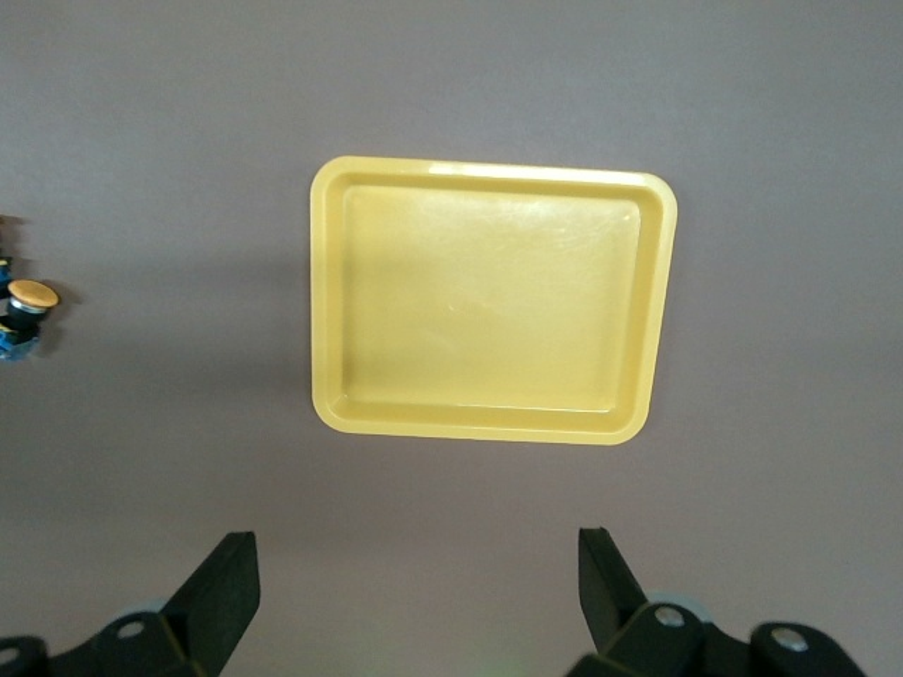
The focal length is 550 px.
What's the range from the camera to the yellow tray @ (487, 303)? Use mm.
541 millimeters
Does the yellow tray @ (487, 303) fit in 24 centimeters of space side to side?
no
